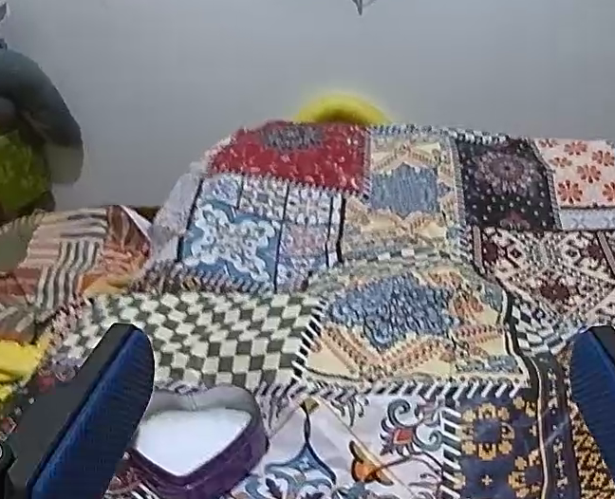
> Between the spot at pixel (56,172) and the spot at pixel (179,1), what's closest to the camera?
a: the spot at pixel (179,1)
b: the spot at pixel (56,172)
a
> Which of the spot at pixel (63,135) or the spot at pixel (241,200) is the shorter distance from the camera?
a: the spot at pixel (241,200)
b: the spot at pixel (63,135)
a
> What's the as-the-crow-flies distance from the spot at pixel (63,135) to the spot at pixel (263,242)?
a: 3 ft
b: 4 ft
b
> Between the spot at pixel (390,83) and the spot at pixel (12,450), which is at greater depth?
a: the spot at pixel (12,450)
b: the spot at pixel (390,83)
b
> The spot at pixel (56,172) is how far from the spot at pixel (12,450)?
a: 7 ft
b: 3 ft
a
> Q: distance between the spot at pixel (390,83) and the spot at pixel (241,200)?
a: 2 ft
b: 3 ft
b
